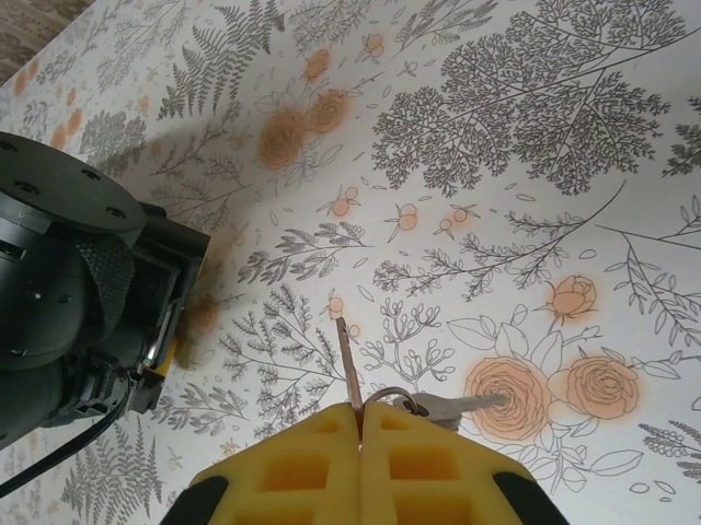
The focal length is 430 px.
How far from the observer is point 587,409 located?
183 mm

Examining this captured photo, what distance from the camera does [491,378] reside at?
206mm

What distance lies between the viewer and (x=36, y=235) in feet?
0.414

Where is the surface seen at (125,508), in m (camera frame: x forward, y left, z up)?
(0.347, 0.187, -0.202)

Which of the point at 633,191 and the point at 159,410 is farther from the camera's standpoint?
the point at 159,410

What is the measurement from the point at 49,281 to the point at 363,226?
0.162 metres

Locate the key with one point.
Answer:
(347, 357)

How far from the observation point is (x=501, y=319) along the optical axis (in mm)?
207

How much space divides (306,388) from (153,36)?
375 mm

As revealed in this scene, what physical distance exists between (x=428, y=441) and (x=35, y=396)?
0.162 m

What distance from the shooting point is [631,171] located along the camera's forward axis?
7.29 inches

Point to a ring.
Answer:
[397,396]

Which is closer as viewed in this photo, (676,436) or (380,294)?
(676,436)

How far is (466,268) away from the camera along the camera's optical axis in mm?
220

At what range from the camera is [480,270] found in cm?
21.5

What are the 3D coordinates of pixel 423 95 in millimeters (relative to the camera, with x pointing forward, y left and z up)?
(246, -40, 96)

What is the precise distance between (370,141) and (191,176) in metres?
0.172

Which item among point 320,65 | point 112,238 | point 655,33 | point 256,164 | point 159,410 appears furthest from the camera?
point 159,410

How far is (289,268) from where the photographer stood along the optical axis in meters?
0.283
